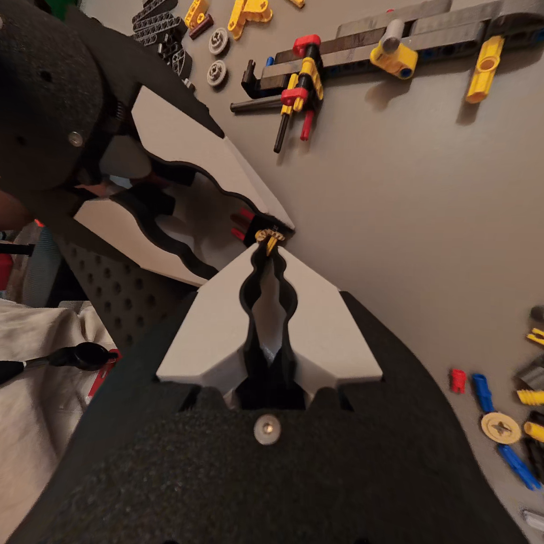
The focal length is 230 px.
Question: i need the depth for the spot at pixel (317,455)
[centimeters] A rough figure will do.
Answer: I'd say 5 cm.

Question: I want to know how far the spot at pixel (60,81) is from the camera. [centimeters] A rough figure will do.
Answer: Approximately 10 cm.

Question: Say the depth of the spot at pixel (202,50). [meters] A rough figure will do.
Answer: I'd estimate 0.19 m.

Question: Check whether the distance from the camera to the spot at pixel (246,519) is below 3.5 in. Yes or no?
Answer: Yes

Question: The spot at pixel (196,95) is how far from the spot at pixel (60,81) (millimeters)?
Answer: Straight line: 123 mm.

